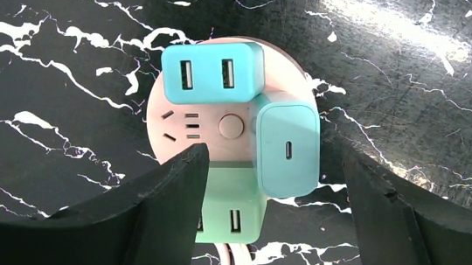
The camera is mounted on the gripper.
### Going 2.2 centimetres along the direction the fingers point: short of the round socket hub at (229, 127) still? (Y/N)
Y

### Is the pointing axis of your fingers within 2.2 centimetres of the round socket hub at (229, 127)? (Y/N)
N

